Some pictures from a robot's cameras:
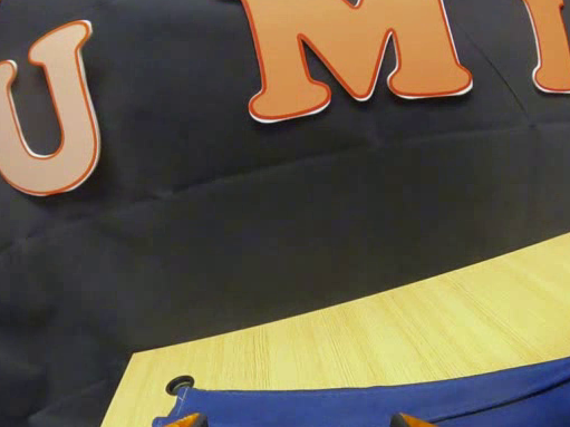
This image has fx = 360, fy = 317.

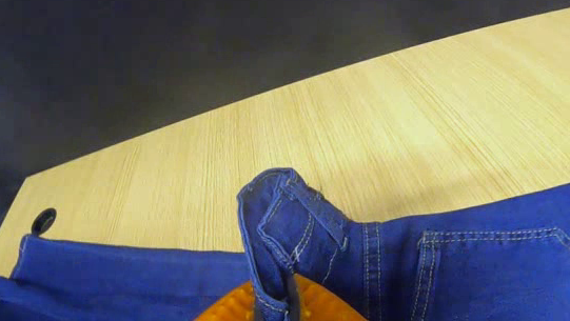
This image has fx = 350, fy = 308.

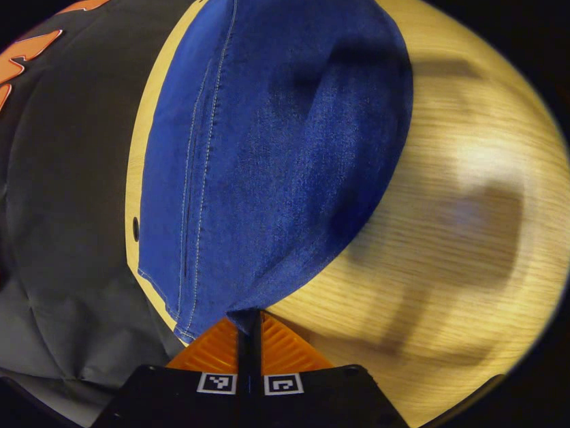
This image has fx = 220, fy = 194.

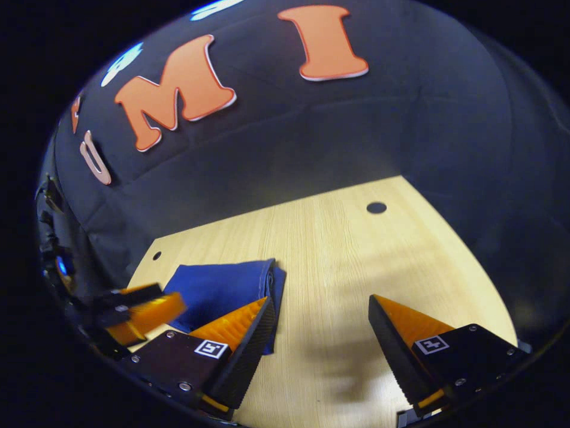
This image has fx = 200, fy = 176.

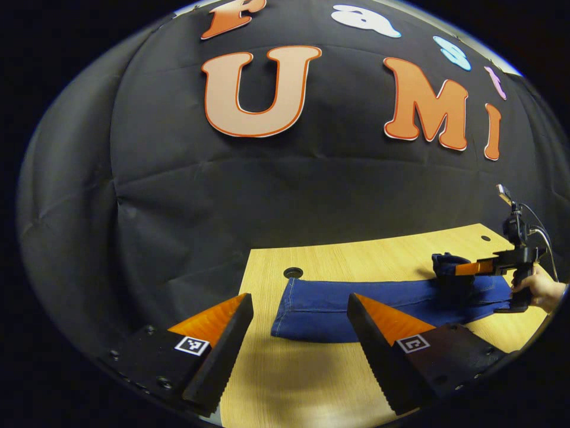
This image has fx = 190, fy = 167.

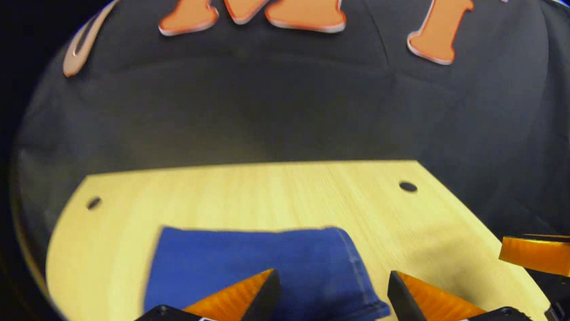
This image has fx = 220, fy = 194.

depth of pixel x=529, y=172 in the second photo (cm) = 23.7
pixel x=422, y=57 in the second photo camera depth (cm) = 39.7
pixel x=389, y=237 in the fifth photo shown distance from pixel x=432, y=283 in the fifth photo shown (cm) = 29.4
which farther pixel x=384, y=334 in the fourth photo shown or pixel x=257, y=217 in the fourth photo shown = pixel x=257, y=217 in the fourth photo shown
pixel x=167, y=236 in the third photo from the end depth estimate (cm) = 78.2
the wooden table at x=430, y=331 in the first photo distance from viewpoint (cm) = 52.2
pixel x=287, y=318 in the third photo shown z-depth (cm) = 12.5
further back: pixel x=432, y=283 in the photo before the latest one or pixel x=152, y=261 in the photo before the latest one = pixel x=152, y=261 in the photo before the latest one
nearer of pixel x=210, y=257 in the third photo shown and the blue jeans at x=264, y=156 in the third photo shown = blue jeans at x=264, y=156 in the third photo shown
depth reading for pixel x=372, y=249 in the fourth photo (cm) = 35.4
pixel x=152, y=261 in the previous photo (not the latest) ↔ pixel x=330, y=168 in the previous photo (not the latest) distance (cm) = 62.2
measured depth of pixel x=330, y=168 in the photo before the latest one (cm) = 49.4
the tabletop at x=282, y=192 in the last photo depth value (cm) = 49.8
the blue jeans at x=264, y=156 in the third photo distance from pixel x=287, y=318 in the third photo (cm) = 11.3
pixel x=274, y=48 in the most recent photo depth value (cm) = 38.0
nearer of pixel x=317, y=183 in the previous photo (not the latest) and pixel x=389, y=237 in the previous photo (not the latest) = pixel x=317, y=183 in the previous photo (not the latest)
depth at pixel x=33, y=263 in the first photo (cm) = 54.4
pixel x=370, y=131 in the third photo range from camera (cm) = 8.1
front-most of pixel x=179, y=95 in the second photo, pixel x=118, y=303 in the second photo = pixel x=118, y=303 in the second photo
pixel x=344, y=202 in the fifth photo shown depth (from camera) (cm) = 55.5
